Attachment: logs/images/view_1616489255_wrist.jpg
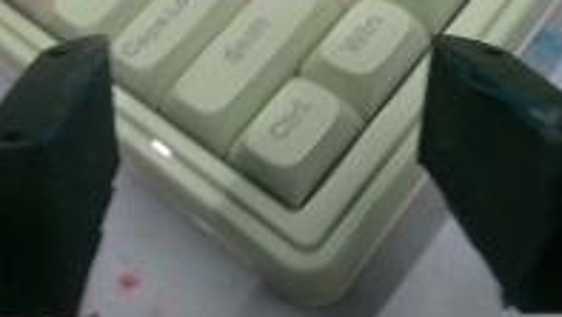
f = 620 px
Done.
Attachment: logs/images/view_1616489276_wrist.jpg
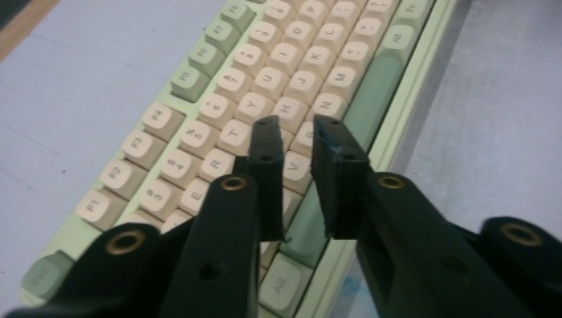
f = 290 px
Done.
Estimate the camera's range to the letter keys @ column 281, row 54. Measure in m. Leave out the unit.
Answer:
0.168
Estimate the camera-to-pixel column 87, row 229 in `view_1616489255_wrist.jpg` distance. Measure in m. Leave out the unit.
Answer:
0.087
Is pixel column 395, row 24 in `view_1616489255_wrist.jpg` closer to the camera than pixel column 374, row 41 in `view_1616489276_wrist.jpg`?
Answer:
Yes
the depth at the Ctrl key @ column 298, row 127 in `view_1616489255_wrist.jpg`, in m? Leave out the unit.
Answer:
0.117
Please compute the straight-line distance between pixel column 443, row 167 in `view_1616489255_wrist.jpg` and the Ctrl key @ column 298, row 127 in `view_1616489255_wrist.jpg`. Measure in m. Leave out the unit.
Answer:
0.029
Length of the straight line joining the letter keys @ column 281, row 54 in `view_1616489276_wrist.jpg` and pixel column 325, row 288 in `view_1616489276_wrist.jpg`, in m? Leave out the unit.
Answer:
0.126
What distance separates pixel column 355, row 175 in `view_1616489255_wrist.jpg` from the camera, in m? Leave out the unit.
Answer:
0.119
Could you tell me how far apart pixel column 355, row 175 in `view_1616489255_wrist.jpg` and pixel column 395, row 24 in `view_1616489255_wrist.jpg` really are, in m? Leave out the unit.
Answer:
0.031
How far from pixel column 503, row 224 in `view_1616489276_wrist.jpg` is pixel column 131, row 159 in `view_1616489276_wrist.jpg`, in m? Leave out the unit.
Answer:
0.162
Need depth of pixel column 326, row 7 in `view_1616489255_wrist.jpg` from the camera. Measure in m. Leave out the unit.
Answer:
0.129
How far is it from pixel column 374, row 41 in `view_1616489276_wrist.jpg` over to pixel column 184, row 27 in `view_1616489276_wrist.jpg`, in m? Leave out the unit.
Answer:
0.169
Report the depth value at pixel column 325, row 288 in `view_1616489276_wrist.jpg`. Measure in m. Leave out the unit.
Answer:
0.123
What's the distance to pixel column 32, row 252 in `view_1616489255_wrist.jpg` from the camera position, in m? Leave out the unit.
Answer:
0.077
